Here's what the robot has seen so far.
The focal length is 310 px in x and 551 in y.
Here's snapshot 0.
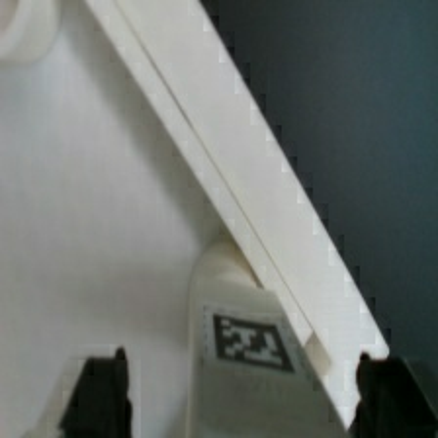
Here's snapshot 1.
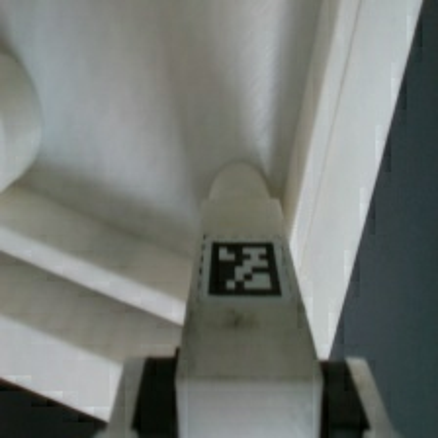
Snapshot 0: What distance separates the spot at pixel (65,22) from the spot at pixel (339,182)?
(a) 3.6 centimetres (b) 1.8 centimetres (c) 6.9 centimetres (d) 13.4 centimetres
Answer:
(d) 13.4 centimetres
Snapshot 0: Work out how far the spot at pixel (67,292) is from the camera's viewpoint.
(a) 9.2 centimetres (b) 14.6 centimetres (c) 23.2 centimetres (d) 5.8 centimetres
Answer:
(b) 14.6 centimetres
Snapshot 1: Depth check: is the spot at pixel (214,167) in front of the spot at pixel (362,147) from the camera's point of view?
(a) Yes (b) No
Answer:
(b) No
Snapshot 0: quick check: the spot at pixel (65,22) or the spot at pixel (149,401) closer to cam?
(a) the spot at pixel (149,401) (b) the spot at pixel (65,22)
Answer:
(b) the spot at pixel (65,22)
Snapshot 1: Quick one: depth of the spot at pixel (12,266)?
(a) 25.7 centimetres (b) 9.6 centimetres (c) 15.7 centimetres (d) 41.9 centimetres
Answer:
(c) 15.7 centimetres
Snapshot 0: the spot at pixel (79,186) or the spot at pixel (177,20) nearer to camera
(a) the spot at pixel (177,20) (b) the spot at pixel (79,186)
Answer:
(a) the spot at pixel (177,20)
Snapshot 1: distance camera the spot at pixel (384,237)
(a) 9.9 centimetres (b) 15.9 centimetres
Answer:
(b) 15.9 centimetres
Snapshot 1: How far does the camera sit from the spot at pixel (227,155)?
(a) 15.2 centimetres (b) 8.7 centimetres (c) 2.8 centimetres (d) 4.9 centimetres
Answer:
(a) 15.2 centimetres
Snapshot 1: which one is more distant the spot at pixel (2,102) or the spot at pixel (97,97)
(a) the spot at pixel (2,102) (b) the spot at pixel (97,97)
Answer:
(b) the spot at pixel (97,97)
